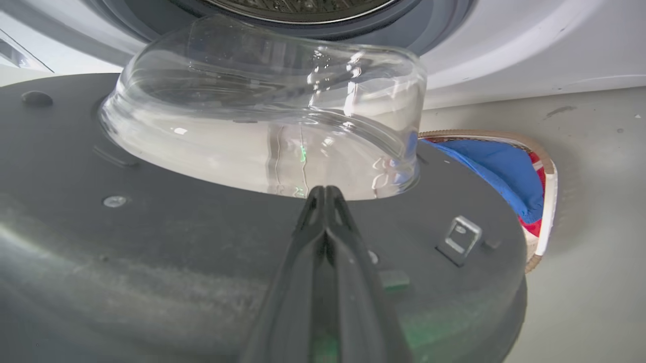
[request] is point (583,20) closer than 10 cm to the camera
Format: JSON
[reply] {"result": false}
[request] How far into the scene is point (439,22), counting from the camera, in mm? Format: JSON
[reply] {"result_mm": 230}
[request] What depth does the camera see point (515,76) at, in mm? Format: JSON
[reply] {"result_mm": 310}
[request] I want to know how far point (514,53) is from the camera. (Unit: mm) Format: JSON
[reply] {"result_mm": 244}
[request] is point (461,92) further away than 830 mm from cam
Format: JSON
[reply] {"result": false}
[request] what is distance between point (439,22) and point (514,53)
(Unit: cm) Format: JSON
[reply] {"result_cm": 8.7}
